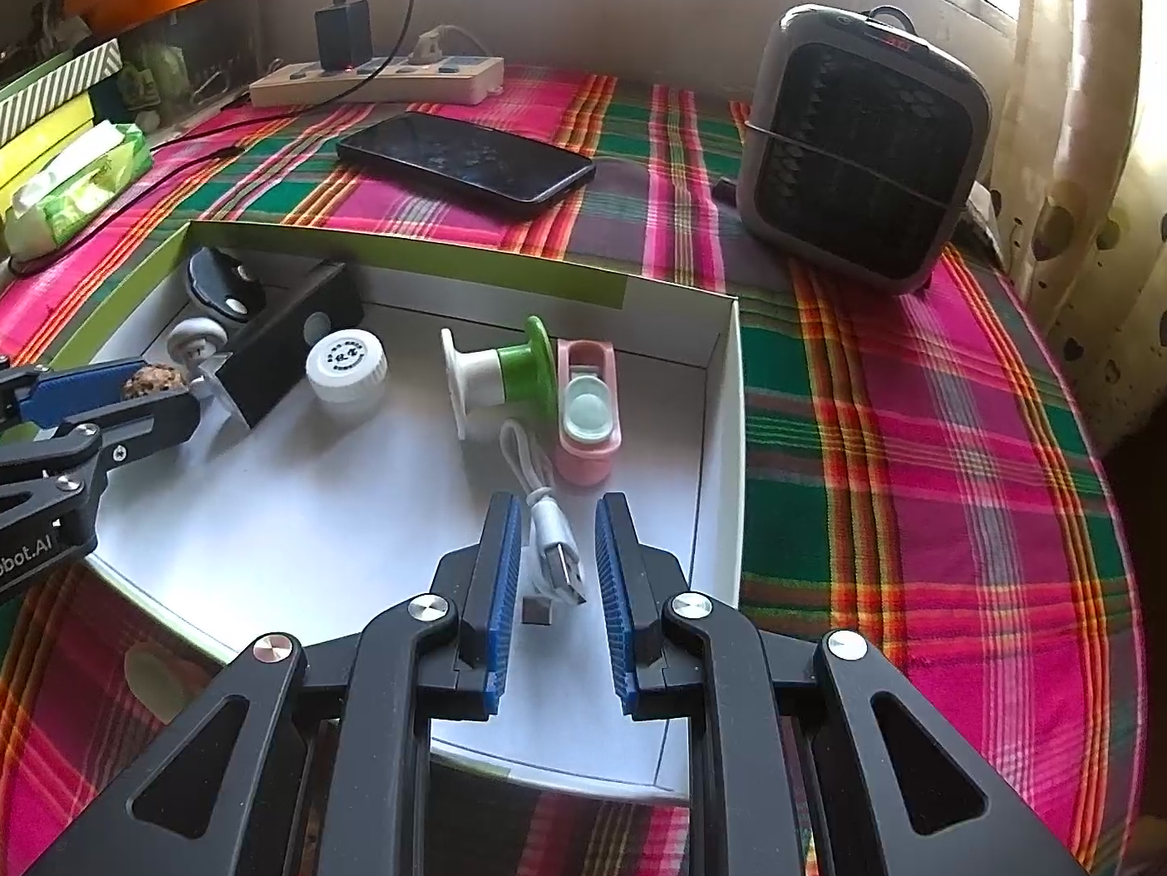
> Which way must the white round cap located at <346, 364> move to reach the pink holder located at <586, 436>, left or right?
right
> In the photo, is the brown pitted ball located at <151, 379> further right or further left than the grey heater located at <868, 131>?
left
> the move from the brown pitted ball located at <151, 379> to the black phone located at <512, 173> in camera left/right, up/down, forward/back? Give it in centimetres. Round it. Use signs: + is right and up and forward.
11, 11, 13
> Toward the black phone located at <512, 173> in the image: is the pink holder located at <586, 436> moved up or down?
up
> Answer farther or closer: relative to the camera, which way must the black phone located at <512, 173> move to reach the grey heater located at <868, 131>?
closer
